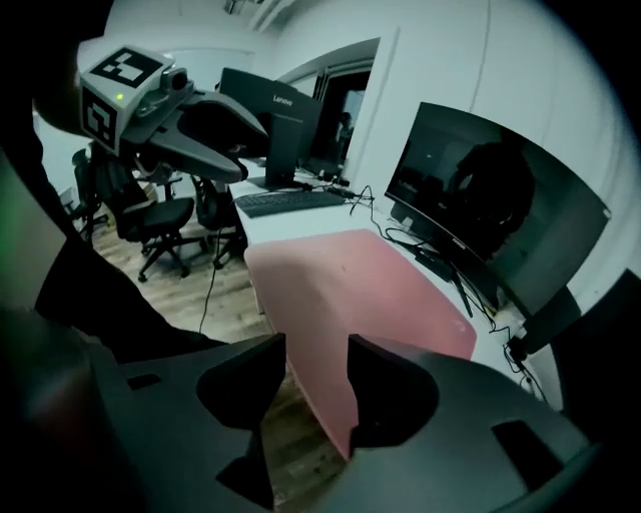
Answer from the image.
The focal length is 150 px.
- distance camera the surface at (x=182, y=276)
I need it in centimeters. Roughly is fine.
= 101
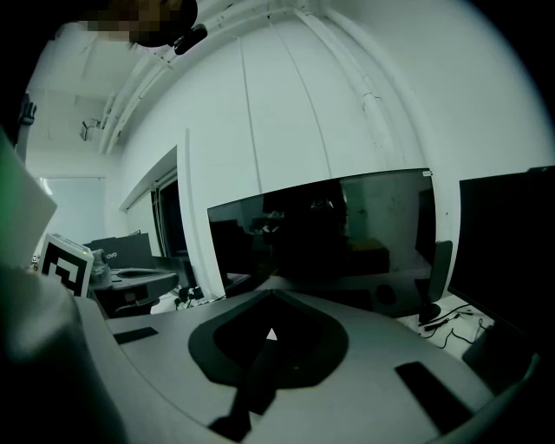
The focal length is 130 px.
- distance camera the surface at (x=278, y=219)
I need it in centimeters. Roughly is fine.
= 32
